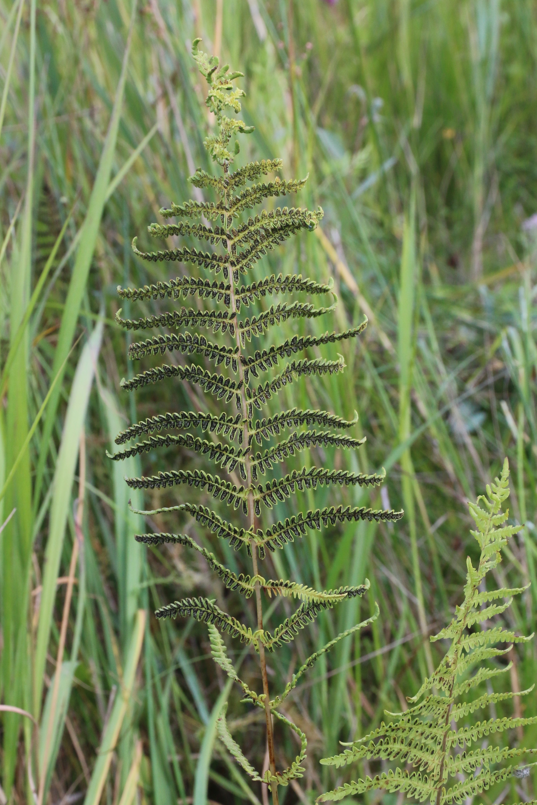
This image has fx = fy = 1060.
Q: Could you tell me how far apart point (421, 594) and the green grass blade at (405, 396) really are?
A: The green grass blade at (405, 396) lies at a distance from point (421, 594) of about 11.4 centimeters.
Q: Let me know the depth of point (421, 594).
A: In this image, the depth of point (421, 594) is roughly 59.4 centimeters.
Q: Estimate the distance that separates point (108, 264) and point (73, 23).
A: distance from point (108, 264) to point (73, 23) is roughly 20.6 centimeters
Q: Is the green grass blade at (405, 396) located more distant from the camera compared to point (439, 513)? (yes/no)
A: no
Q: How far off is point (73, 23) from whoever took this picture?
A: Looking through the camera, point (73, 23) is about 76.8 centimeters away.
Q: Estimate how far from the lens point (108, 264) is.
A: The distance from the camera to point (108, 264) comes out to 68.6 centimeters.
